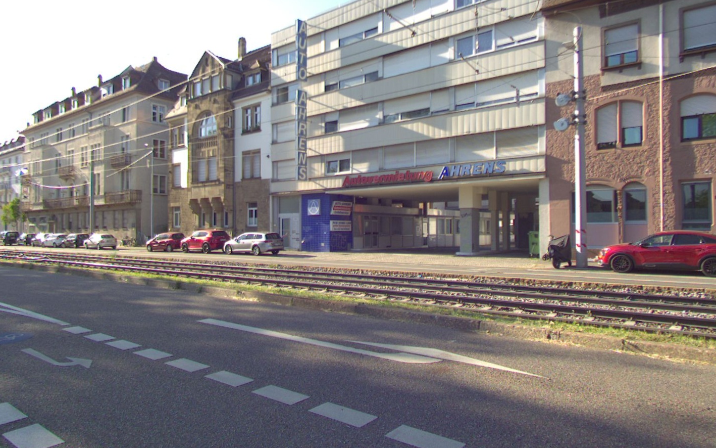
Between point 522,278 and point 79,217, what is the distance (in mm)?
56074

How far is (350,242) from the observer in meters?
35.8

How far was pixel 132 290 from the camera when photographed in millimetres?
11005

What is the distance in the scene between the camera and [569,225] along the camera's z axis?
2486 cm

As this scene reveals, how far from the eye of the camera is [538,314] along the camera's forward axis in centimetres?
976

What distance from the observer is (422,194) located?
113 feet

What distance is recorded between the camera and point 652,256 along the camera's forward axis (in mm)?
18808

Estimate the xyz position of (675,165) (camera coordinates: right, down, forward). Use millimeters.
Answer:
(13254, -2411, 22425)

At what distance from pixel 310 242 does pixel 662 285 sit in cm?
2382

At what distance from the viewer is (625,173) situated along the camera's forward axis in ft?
77.0

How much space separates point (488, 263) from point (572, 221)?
14.5ft

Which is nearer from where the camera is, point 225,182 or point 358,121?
point 358,121

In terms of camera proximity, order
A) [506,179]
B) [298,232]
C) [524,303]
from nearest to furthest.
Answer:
[524,303] → [506,179] → [298,232]

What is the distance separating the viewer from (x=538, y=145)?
25837 mm

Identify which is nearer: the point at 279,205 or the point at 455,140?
the point at 455,140

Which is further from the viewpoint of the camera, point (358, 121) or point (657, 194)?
point (358, 121)

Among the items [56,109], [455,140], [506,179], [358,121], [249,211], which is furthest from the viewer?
[56,109]

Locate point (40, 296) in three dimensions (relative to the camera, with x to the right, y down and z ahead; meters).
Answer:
(-6.81, 1.50, 10.25)

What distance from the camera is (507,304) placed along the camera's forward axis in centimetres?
1058

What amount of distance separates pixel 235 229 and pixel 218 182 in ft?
12.5

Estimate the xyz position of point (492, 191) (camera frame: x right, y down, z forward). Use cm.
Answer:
(838, -201, 3271)

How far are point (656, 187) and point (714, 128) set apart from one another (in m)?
3.04

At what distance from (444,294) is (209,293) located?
18.1 feet
